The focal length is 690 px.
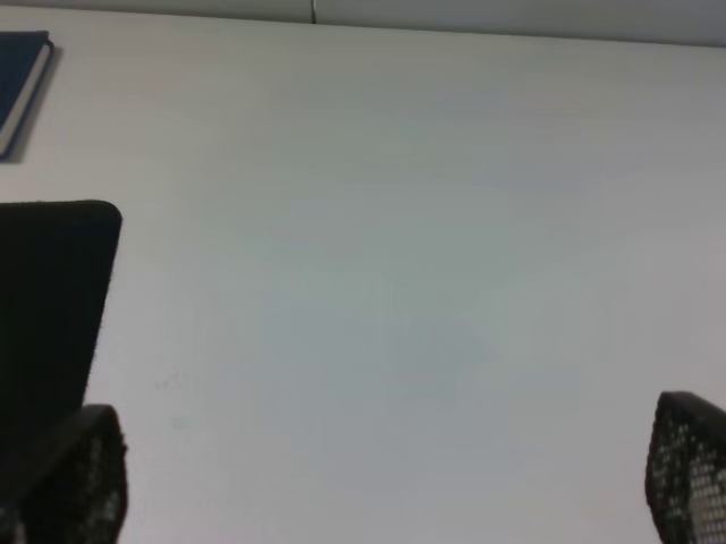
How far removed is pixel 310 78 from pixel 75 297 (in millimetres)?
284

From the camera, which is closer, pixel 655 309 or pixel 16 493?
pixel 16 493

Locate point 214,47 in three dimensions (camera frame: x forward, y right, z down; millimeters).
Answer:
(635, -137, -206)

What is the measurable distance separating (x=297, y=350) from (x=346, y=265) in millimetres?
76

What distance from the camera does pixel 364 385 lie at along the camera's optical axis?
1.369 feet

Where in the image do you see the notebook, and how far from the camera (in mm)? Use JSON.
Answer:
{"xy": [17, 91], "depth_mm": 562}

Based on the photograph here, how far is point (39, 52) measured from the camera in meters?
0.59

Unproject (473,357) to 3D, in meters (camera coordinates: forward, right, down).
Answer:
(0.433, 0.068, 0.053)

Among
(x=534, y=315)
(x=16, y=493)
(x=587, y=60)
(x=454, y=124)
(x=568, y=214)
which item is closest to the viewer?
(x=16, y=493)

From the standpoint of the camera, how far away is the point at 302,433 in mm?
397

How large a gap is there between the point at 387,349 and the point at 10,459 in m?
0.35

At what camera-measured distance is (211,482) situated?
1.237ft

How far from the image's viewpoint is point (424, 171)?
54.1 centimetres

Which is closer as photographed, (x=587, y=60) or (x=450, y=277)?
(x=450, y=277)

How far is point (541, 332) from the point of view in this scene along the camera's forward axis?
17.62 inches

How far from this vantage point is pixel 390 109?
0.59 m

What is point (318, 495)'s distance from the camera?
37.4cm

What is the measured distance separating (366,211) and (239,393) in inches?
6.76
